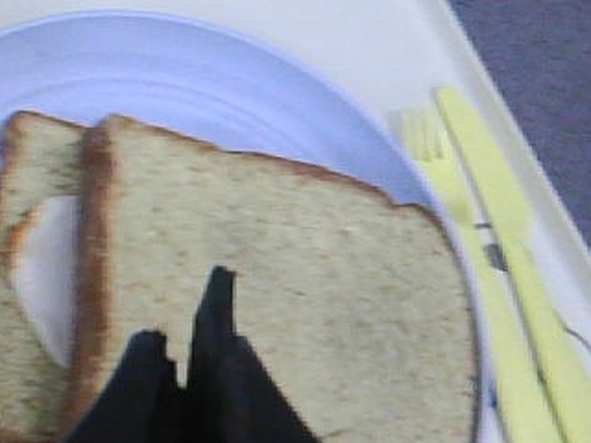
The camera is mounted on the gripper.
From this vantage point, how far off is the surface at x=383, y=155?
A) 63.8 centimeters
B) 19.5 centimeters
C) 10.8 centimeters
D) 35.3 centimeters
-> D
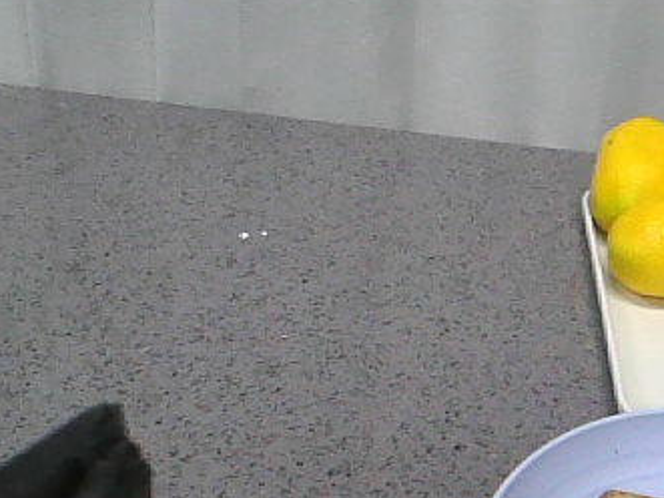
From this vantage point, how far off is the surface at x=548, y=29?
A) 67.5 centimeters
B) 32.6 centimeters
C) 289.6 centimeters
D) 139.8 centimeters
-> A
